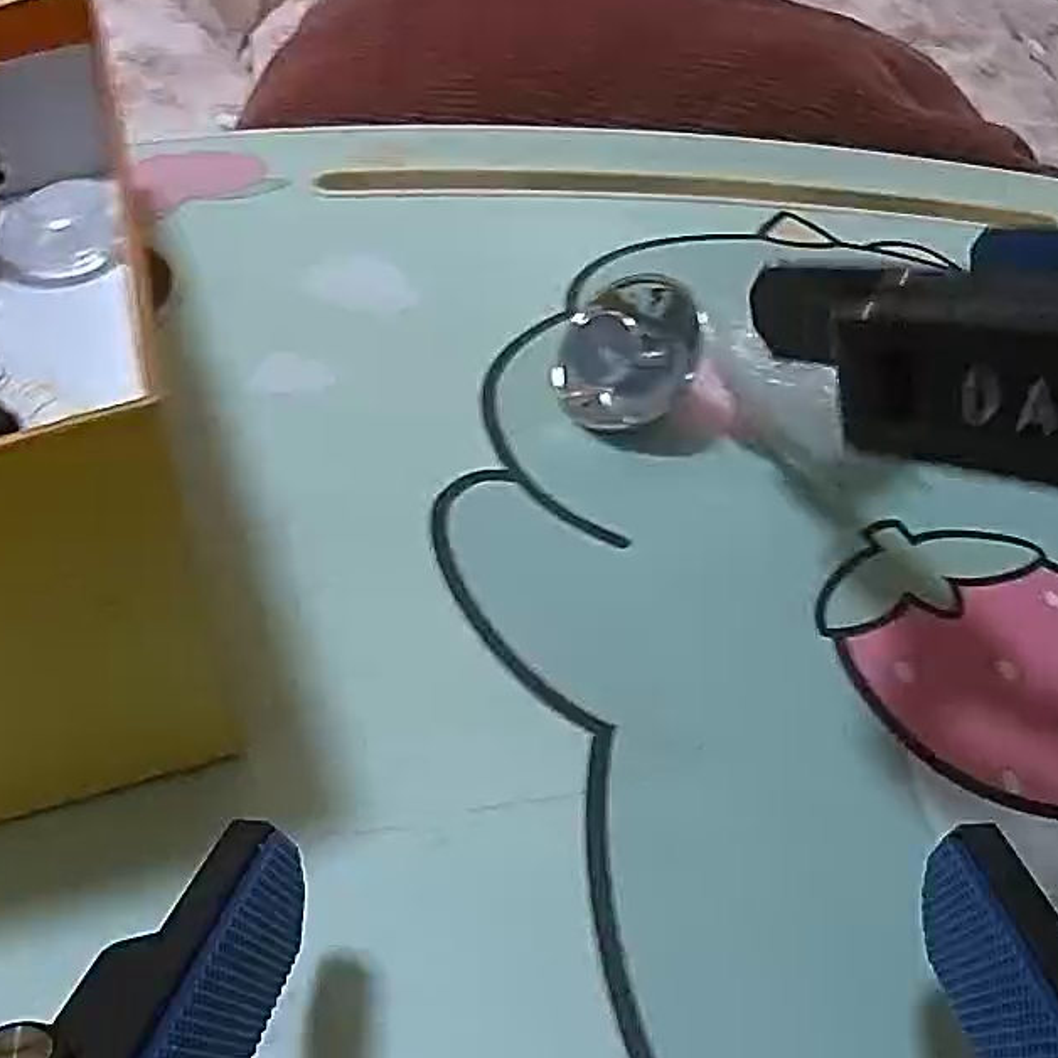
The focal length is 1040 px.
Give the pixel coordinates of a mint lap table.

(445,792)

